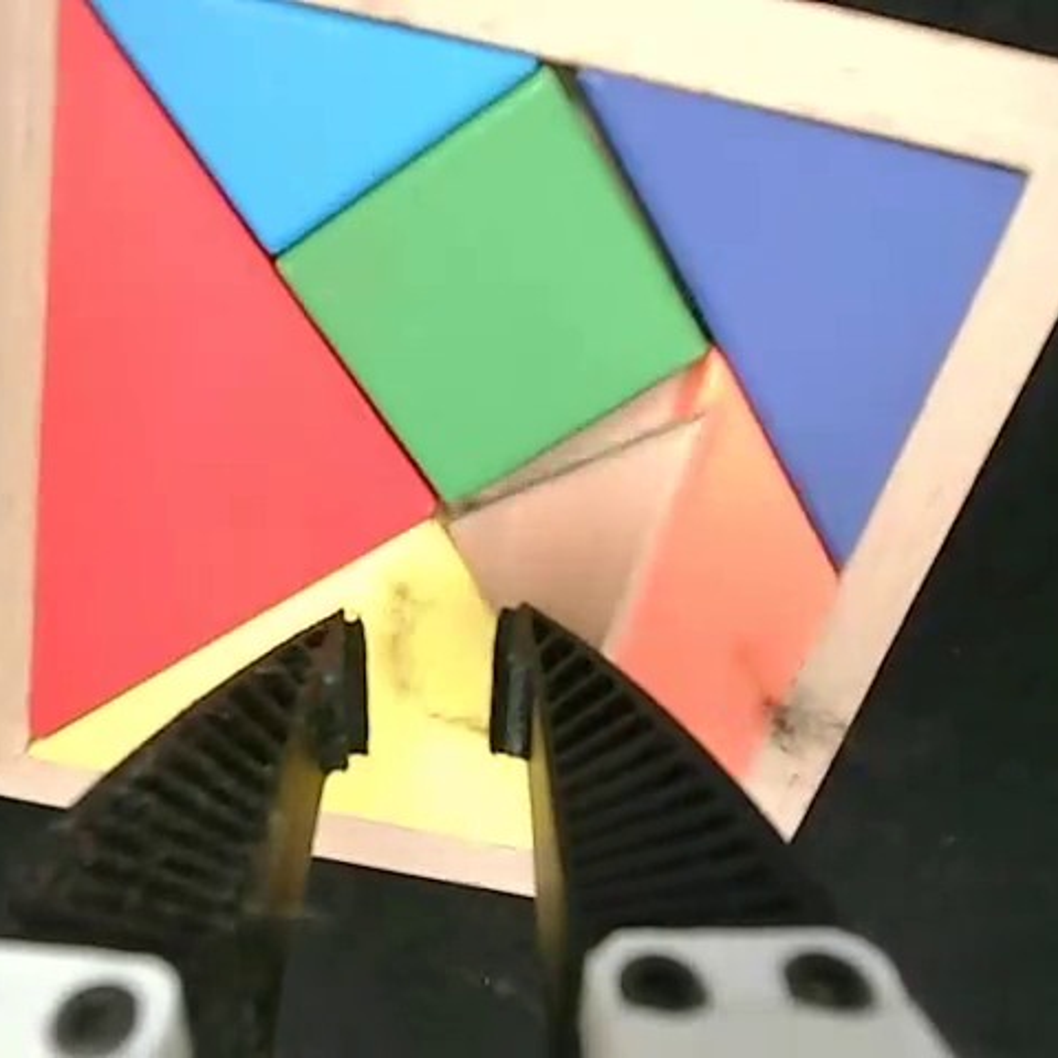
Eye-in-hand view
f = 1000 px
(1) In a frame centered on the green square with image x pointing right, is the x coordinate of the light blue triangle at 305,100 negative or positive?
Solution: negative
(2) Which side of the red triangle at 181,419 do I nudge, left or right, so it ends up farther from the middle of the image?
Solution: right
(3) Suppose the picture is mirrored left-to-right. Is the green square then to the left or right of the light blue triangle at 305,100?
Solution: left
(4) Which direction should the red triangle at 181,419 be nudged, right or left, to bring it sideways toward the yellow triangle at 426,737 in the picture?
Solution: right
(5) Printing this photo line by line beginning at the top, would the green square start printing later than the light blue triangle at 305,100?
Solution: yes
